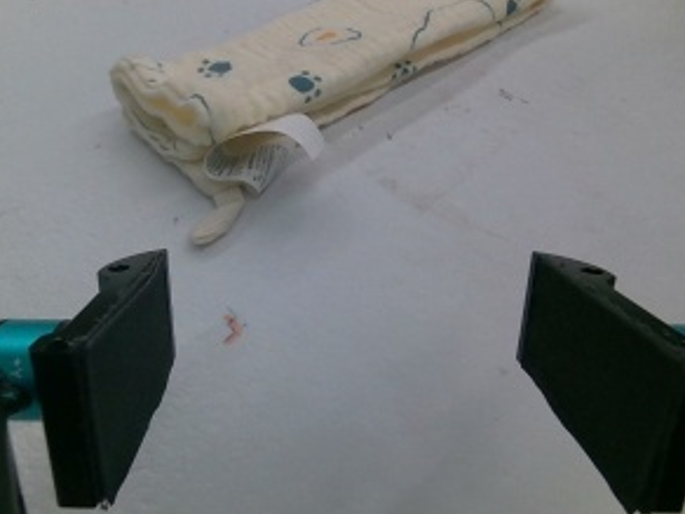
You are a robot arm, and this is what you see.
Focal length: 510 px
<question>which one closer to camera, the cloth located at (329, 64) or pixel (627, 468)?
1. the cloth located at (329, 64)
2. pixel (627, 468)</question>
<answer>2</answer>
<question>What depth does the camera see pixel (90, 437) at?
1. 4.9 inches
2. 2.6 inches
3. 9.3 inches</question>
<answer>2</answer>
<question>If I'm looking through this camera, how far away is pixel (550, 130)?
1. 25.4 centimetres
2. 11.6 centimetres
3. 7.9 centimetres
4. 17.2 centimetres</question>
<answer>1</answer>
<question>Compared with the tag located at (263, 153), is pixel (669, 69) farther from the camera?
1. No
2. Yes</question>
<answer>2</answer>
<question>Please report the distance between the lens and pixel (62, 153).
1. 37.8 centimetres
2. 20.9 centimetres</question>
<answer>2</answer>
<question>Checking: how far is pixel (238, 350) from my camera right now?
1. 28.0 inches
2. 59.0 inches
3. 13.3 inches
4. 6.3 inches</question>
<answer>4</answer>
